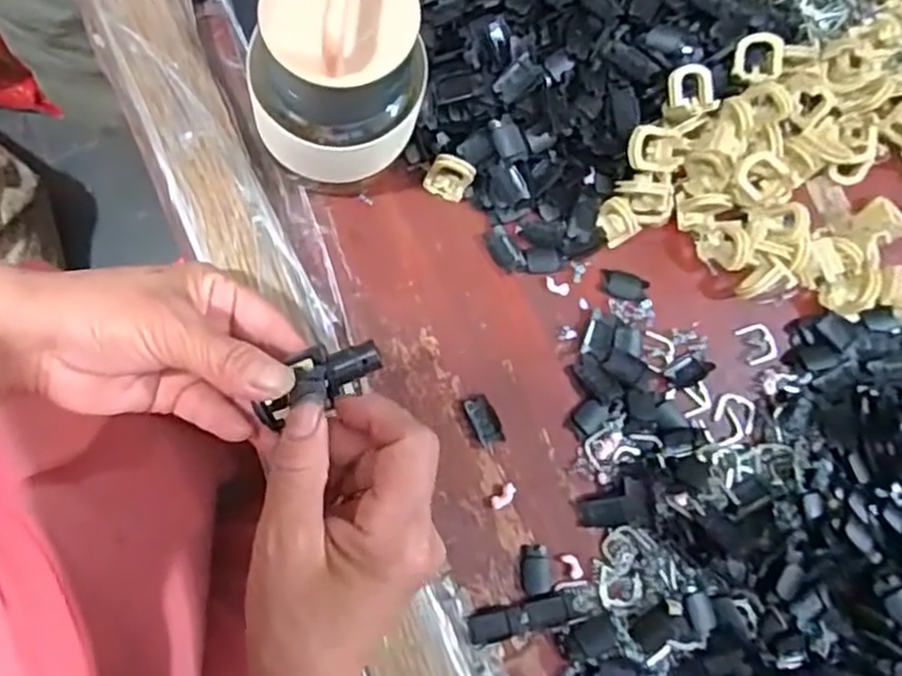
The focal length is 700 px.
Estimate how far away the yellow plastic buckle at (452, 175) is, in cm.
35.3
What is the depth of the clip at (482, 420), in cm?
34.0
